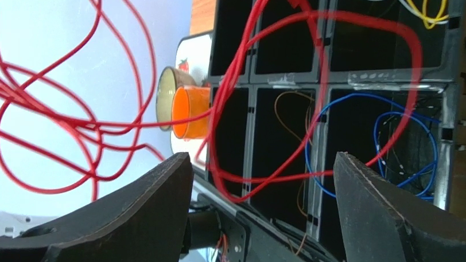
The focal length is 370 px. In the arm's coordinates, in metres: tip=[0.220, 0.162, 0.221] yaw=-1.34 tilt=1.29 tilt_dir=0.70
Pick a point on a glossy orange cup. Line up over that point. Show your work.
Glossy orange cup: at (190, 105)
Where the gripper would land: (456, 159)
Error right in the image ≈ -0.405 m
Error up in the image ≈ 0.093 m
Image right, in the arm's axes = (cos(yaw), sin(yaw)) = (cos(-1.34), sin(-1.34)) = (0.229, -0.973)
Image up, in the arm's axes = (-sin(yaw), cos(yaw)) = (0.973, 0.229)
Move = error right × image right + error up × image up = -0.405 × (0.229, -0.973) + 0.093 × (0.973, 0.229) = (-0.002, 0.415) m
Goal = tip + move = (0.220, 0.162) + (-0.002, 0.415) = (0.218, 0.577) m
Distance to move = √((-0.002)² + 0.415²) = 0.415 m
Lined up before the move (within 0.02 m)? 0.415 ≥ 0.02, so no
